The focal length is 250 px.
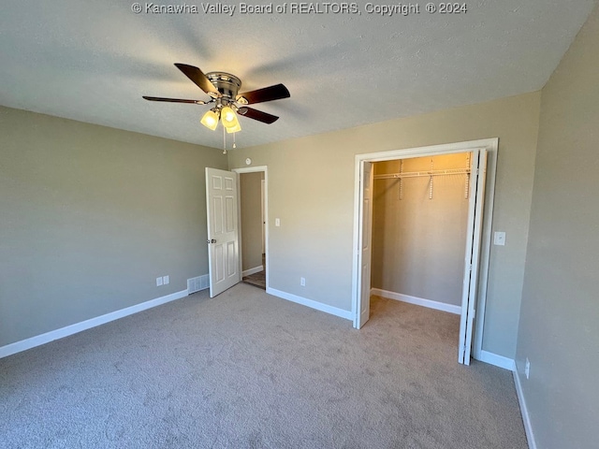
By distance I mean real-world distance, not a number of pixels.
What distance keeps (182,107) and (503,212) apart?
3051mm

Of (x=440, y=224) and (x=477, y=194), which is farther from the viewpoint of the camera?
(x=440, y=224)

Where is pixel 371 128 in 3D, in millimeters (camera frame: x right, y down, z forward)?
(816, -1094, 2795)

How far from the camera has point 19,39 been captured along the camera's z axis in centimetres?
134

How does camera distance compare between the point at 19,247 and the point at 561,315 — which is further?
the point at 19,247

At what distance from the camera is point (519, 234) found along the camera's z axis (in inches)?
82.7

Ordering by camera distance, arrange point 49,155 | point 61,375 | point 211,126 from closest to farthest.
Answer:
point 211,126 < point 61,375 < point 49,155

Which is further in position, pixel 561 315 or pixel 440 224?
pixel 440 224

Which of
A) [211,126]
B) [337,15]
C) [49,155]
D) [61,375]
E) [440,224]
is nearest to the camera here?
[337,15]

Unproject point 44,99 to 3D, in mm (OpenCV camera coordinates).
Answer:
(-2245, -1100, 2158)

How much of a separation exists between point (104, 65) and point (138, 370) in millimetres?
2427

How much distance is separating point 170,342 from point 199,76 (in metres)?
2.57

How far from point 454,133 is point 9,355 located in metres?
4.80

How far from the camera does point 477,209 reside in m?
2.12

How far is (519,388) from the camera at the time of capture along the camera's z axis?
191 cm

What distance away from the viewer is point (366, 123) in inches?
110

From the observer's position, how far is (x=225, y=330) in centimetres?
287

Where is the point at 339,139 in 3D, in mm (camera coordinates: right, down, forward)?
(494, -1053, 3047)

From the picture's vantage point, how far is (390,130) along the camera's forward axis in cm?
267

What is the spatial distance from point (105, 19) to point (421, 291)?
415cm

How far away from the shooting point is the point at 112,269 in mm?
3084

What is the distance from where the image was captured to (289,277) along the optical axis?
3.76 meters

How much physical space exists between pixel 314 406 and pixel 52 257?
306cm
